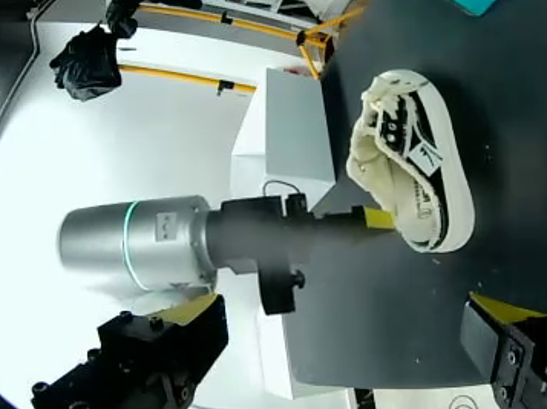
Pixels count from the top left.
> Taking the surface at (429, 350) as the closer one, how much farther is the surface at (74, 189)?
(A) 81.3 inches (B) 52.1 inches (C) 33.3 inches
B
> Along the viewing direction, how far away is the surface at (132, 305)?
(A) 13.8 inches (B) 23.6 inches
A
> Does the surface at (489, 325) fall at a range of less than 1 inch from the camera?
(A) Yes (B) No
B
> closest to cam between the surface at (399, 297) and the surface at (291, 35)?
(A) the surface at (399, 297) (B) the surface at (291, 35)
A
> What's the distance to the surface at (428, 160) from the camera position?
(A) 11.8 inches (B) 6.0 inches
A
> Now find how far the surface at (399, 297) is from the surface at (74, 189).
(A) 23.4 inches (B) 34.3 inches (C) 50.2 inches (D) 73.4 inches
D
